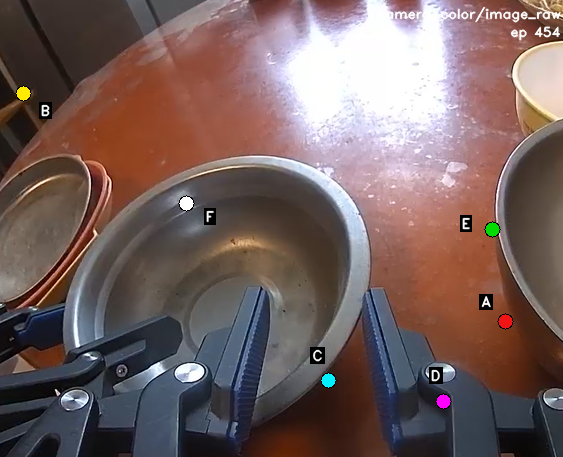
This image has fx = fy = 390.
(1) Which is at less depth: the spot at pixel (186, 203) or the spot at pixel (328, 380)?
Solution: The spot at pixel (328, 380).
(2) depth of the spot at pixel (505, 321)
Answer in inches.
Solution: 5.7 in.
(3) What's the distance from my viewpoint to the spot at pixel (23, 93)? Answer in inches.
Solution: 55.3 in.
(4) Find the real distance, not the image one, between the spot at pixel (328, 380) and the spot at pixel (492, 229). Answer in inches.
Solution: 4.3 in.
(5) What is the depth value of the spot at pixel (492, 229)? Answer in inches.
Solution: 6.9 in.
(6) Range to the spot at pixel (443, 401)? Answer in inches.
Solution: 2.8 in.
